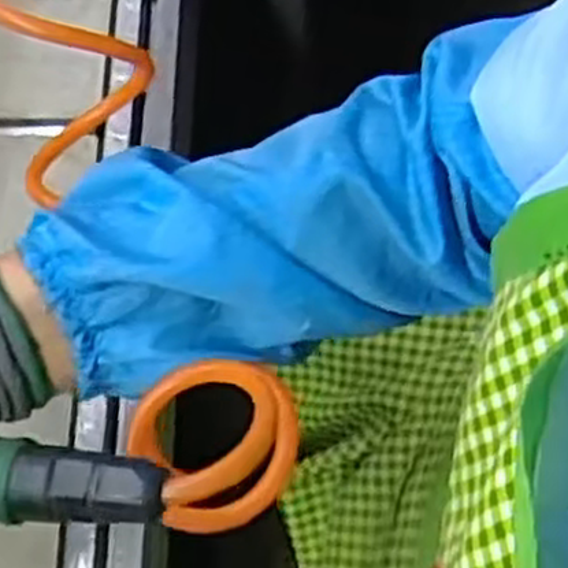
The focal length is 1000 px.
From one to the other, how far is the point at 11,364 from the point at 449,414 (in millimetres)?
302

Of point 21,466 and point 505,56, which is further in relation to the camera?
point 505,56

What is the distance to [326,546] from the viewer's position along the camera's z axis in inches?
26.48

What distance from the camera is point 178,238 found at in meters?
0.386

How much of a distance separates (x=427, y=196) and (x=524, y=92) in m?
0.060

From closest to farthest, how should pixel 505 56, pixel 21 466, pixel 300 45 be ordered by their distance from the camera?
pixel 21 466
pixel 505 56
pixel 300 45

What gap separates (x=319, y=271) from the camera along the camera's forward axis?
0.406 meters

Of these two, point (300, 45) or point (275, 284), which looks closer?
point (275, 284)

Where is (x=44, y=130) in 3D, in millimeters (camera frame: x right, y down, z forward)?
(-145, -94, 610)

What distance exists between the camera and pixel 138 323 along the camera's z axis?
0.400m

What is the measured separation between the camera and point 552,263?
1.039ft

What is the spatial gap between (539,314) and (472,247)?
9.1 centimetres

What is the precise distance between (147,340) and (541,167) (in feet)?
0.542

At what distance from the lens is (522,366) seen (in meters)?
0.334

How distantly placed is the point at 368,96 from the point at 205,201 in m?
0.095

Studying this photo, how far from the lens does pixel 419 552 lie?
0.525 meters

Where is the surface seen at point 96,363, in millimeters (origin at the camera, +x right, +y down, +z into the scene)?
(-72, 29, 400)

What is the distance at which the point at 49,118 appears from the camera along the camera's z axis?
0.609m

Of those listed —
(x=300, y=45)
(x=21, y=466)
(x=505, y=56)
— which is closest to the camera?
(x=21, y=466)

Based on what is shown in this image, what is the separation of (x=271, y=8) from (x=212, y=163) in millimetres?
454

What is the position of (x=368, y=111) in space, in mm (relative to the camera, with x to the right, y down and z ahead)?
(37, -75, 424)

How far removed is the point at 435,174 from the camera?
1.323ft
